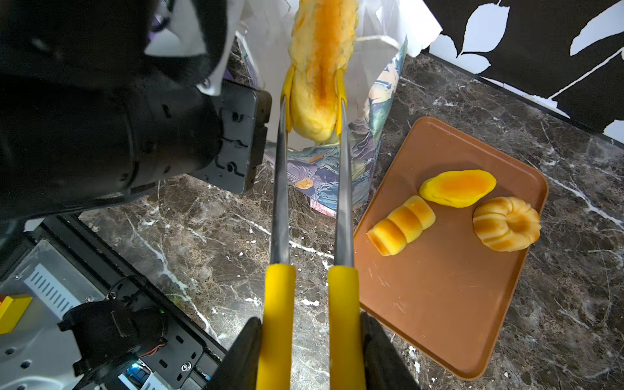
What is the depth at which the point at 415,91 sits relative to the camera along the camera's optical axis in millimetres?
482

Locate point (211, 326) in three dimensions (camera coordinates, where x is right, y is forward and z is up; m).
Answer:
(-0.170, 0.379, -0.202)

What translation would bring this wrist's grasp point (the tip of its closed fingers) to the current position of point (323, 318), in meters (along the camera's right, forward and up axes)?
(0.024, 0.280, -0.138)

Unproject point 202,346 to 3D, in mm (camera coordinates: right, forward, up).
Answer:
(-178, 367, -228)

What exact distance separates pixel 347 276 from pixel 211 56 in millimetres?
92

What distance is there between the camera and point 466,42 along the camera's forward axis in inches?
18.54

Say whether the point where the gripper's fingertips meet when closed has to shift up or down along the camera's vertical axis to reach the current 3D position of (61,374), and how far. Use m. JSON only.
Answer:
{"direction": "down", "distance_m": 0.116}

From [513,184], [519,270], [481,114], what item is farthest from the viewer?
[481,114]

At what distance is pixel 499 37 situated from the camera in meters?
0.433

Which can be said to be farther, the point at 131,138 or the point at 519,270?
the point at 519,270

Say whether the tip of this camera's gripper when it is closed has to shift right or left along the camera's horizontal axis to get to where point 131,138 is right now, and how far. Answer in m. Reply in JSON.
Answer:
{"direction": "left", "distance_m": 0.076}

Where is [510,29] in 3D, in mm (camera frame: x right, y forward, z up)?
(382, 415, 303)

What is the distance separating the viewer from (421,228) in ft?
1.106

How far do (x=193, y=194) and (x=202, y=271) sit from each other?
0.464ft

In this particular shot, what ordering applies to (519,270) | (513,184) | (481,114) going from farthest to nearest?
(481,114)
(513,184)
(519,270)

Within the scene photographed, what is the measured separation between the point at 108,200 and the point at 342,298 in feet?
0.373

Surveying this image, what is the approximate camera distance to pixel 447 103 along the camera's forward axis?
47.2 centimetres

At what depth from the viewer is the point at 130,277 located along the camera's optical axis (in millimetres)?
393

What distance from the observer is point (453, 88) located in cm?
47.9

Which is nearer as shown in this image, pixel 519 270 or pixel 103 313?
pixel 103 313

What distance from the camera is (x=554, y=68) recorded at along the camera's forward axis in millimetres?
419

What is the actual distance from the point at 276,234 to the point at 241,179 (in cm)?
7.4

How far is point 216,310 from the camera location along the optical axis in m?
0.384

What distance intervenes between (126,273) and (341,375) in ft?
1.615

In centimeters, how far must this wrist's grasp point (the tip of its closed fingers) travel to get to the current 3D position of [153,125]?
11.1

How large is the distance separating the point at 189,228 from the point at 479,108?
63.9 centimetres

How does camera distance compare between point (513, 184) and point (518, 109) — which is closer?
point (513, 184)
